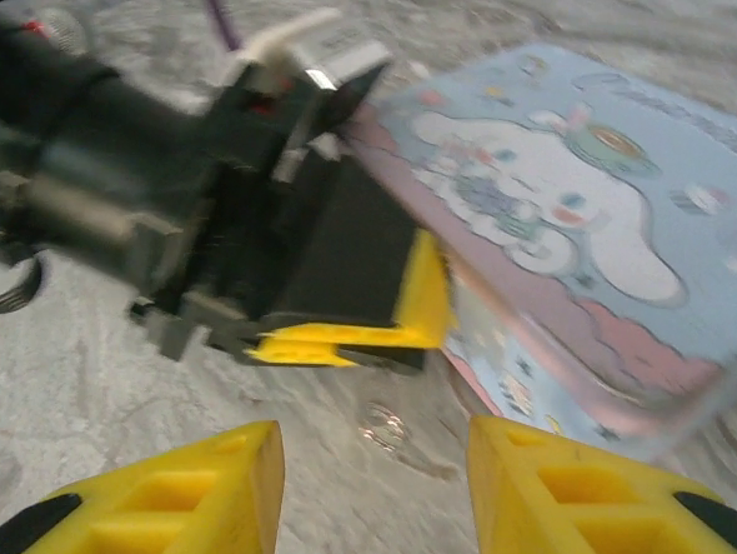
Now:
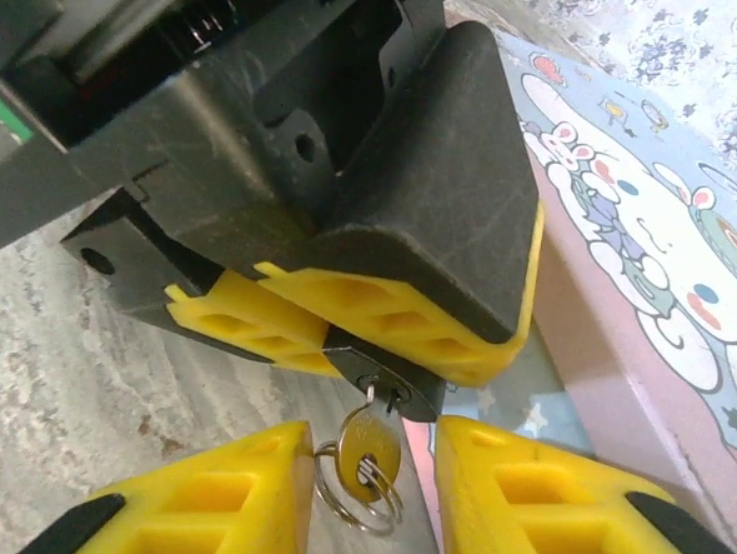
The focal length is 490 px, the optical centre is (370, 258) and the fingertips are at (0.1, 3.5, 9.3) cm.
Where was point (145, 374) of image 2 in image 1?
[239, 373]
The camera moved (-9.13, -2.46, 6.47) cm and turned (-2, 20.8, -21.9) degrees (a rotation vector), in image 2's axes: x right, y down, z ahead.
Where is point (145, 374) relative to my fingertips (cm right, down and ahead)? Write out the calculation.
Same point in image 1: (239, 373)
Lens distortion: small
Without the rotation = (239, 373) rotated by (2, -20.8, 21.9) degrees = (-17, 270)
Parallax in x = -17 - 145 = -162 px
Pixels from centre = -17 - 370 = -387 px
Depth = (focal length × move right - pixels from centre × move ahead) / parallax = (490 × (-9.13) - (-387) × 6.47) / (-162) = (-4473.7 - (-2503.89)) / (-162) = -1969.81 / (-162) = 12.2 cm
Right of the camera = (x - centre x) × depth / focal length = (145 - 370) × 12.2 / 490 = -5.6 cm
Down from the camera = (y - centre y) × depth / focal length = (374 - 258) × 12.2 / 490 = 2.9 cm
From the fingertips = (right, down, depth) - fingertips = (-5.6, 2.9, 12.2) - (0.1, 3.5, 9.3) = (-5.7, -0.6, 2.9) cm
Between the fingers? no
